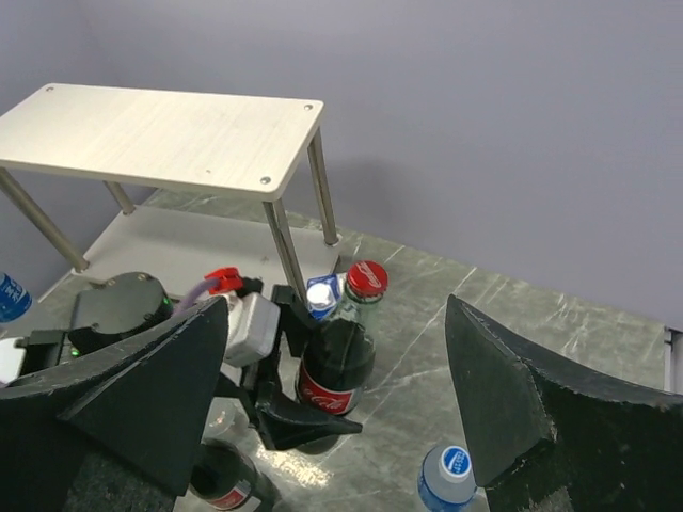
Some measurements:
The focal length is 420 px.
The answer for where the Pocari Sweat bottle at <446, 488> is vertically in the image relative to the cola bottle at <337, 360> is down.
If the robot picked up the cola bottle at <337, 360>, it would carry it to the Pocari Sweat bottle at <446, 488> by moving it to the right in the frame.
